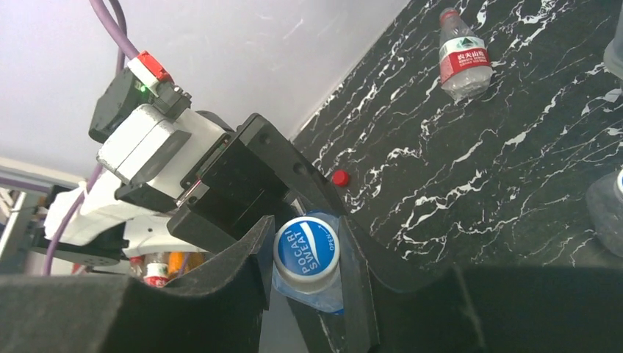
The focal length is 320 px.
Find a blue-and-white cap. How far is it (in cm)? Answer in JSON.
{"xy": [306, 246], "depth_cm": 13.0}
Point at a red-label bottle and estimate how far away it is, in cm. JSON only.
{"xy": [463, 55], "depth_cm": 48.9}
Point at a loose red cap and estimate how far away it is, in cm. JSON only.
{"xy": [339, 177], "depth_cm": 63.9}
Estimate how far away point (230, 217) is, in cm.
24.5
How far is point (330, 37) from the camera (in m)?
0.724
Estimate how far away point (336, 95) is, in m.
0.738
